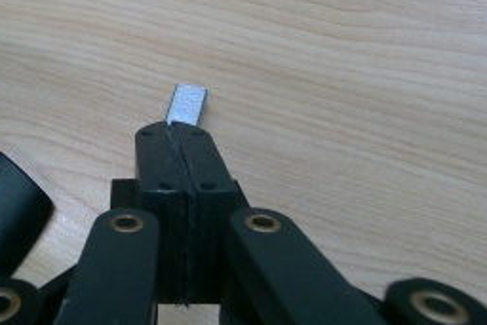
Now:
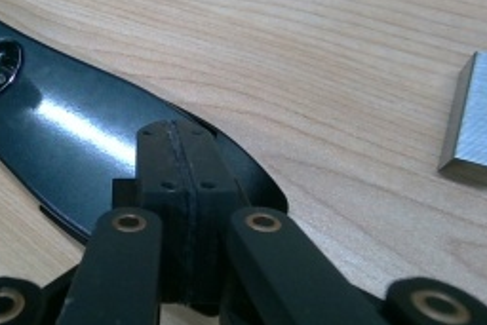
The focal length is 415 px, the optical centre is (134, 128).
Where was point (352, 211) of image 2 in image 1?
[96, 202]
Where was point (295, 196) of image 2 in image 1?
[58, 196]
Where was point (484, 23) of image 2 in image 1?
[195, 64]
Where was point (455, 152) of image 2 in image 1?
hidden
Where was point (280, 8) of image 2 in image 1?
[65, 56]
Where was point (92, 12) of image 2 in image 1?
out of view
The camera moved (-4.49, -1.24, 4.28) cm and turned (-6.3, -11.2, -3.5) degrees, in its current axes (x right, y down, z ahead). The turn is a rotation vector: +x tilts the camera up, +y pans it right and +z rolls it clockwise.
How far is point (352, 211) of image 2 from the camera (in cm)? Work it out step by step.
In image 1: (96, 202)
Lens distortion: small
With the camera's turn undone = (96, 202) rotated by (6.3, 11.2, 3.5) degrees = (174, 156)
Parallax in x = 174 − 352 = -178 px
Pixels from centre = 174 − 134 = 40 px
Depth = (focal length × move right − pixels from centre × move ahead) / parallax = (415 × (-4.49) − 40 × 4.28) / (-178) = (-1863.35 − 171.2) / (-178) = -2034.55 / (-178) = 11.4 cm
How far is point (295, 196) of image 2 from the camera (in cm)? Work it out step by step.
In image 1: (58, 196)
Lens distortion: small
With the camera's turn undone = (58, 196) rotated by (6.3, 11.2, 3.5) degrees = (138, 147)
Parallax in x = 138 − 295 = -157 px
Pixels from centre = 138 − 134 = 4 px
Depth = (focal length × move right − pixels from centre × move ahead) / parallax = (415 × (-4.49) − 4 × 4.28) / (-157) = (-1863.35 − 17.12) / (-157) = -1880.47 / (-157) = 12.0 cm
